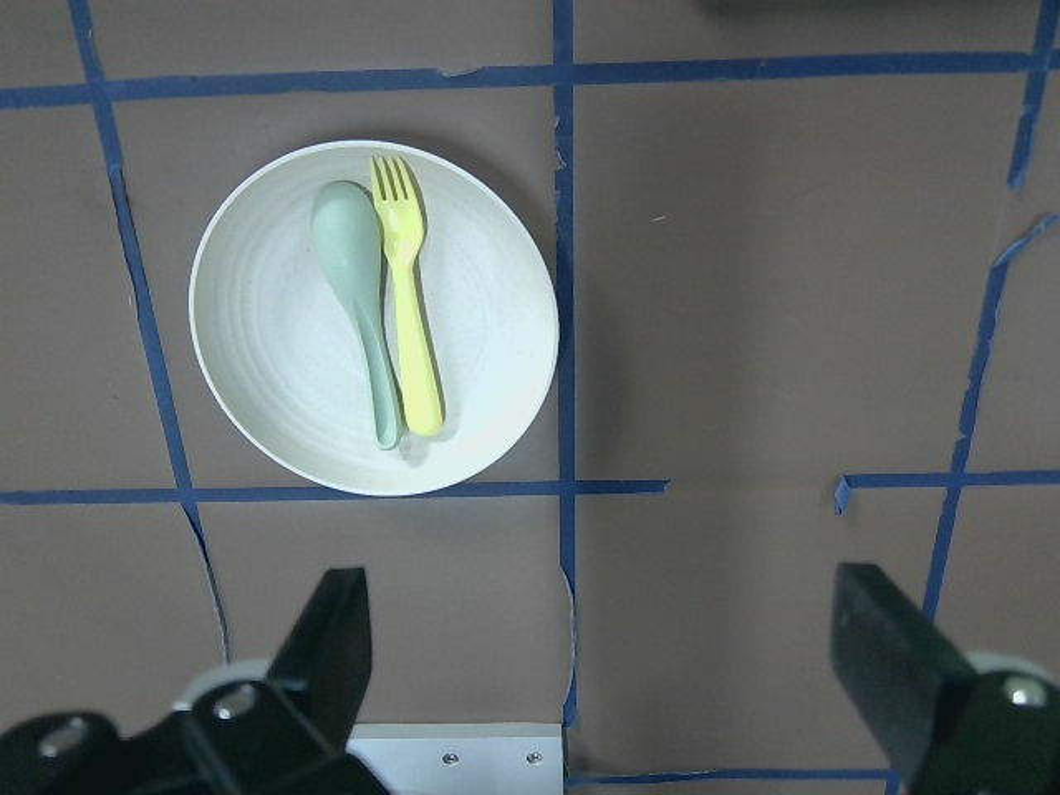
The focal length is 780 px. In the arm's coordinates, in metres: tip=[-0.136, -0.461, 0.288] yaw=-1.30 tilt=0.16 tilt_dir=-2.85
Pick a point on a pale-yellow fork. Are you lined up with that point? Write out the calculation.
Pale-yellow fork: at (408, 298)
Going straight down, the gripper lands at: (572, 276)
Error right in the image ~ -0.090 m
Error up in the image ~ -0.008 m
Image right, in the arm's axes = (cos(yaw), sin(yaw)) = (cos(-1.30), sin(-1.30)) = (0.267, -0.964)
Image up, in the arm's axes = (-sin(yaw), cos(yaw)) = (0.964, 0.267)
Move = error right * image right + error up * image up = -0.090 * (0.267, -0.964) + (-0.008) * (0.964, 0.267) = (-0.032, 0.085) m
Goal = tip + move = (-0.136, -0.461) + (-0.032, 0.085) = (-0.168, -0.376) m
Length of the move = sqrt((-0.032)**2 + 0.085**2) = 0.091 m
Lined up (within 0.02 m)? 0.091 >= 0.02, so no
